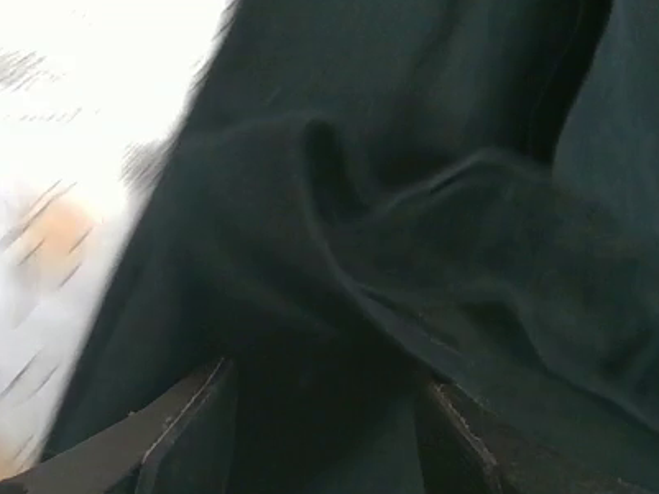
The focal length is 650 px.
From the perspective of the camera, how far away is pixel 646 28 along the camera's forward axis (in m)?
0.190

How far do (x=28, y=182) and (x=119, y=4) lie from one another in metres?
0.042

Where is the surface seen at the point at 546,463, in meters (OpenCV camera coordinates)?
(0.029, 0.029, 0.085)

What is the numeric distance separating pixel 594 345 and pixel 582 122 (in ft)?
0.212

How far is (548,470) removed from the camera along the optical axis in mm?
82

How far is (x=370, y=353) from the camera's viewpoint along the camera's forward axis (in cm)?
15.9

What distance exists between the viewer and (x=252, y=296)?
150 mm

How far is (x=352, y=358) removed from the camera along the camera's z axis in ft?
0.519

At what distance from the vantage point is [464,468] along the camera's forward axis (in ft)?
0.291

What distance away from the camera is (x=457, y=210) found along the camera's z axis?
168 mm

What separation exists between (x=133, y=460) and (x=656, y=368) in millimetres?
170

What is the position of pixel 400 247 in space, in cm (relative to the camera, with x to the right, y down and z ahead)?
(1.8, 0.0, 16.5)

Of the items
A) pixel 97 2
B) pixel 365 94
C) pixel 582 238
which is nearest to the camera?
pixel 97 2

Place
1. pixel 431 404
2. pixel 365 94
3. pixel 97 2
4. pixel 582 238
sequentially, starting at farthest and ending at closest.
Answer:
pixel 582 238 → pixel 365 94 → pixel 97 2 → pixel 431 404

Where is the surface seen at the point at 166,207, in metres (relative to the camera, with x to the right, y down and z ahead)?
(-0.036, -0.009, 0.145)

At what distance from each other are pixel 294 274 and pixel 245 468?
0.167ft

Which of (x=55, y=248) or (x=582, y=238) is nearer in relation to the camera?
(x=55, y=248)

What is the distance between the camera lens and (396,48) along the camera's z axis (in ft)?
0.531

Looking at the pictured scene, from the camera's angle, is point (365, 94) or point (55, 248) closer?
point (55, 248)

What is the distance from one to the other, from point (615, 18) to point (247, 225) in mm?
120

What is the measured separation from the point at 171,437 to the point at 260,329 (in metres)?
0.060

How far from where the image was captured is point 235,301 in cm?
15.0

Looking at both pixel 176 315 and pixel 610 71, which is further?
pixel 610 71
